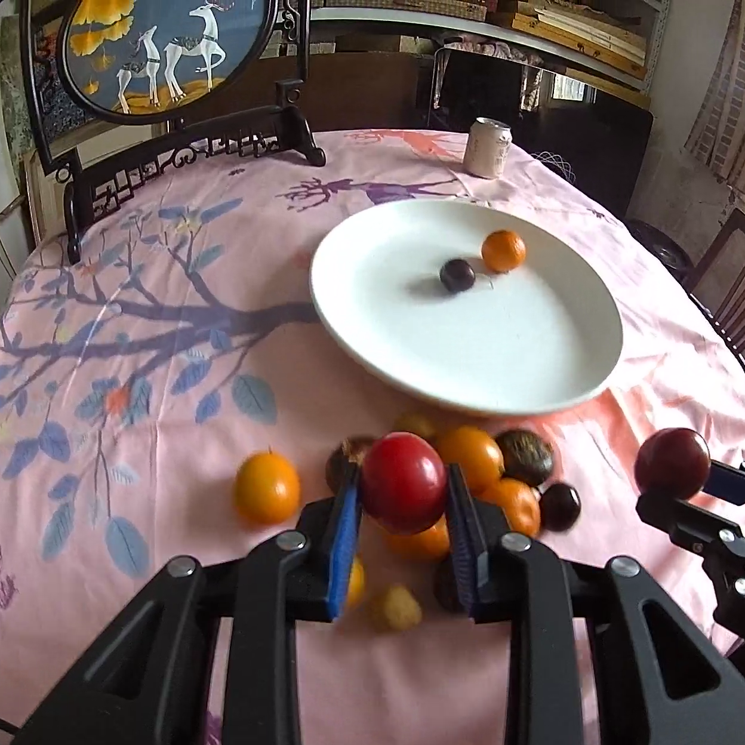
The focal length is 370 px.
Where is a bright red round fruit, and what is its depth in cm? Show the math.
Pixel: (405, 481)
Edges: (361, 484), (446, 481)
Size in pixels = √((446 - 361)² + (484 - 481)²) = 85 px
Real size ≈ 2.5 cm
Distance from the camera = focal length · real size / size in pixels = 370 · 2.5 / 85 = 10.9 cm
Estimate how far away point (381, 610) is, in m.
0.142
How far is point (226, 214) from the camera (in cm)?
34.6
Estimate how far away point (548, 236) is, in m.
0.328
